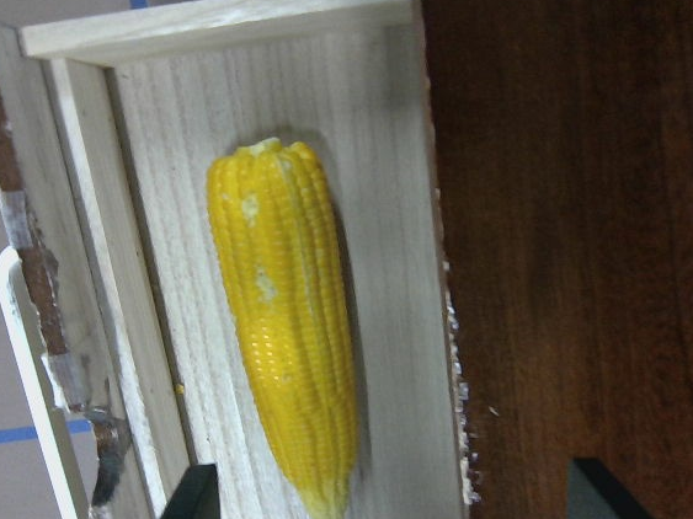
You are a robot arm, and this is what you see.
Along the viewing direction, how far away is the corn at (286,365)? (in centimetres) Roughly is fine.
23 centimeters

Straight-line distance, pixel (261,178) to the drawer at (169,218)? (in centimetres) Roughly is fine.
7 centimeters

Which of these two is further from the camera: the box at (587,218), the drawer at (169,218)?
the drawer

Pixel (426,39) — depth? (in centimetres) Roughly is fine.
17 centimeters

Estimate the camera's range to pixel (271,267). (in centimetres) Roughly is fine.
22 centimeters

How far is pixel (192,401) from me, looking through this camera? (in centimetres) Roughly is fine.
28 centimeters

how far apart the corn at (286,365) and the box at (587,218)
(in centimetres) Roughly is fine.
13 centimeters

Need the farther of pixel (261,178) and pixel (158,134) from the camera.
pixel (158,134)

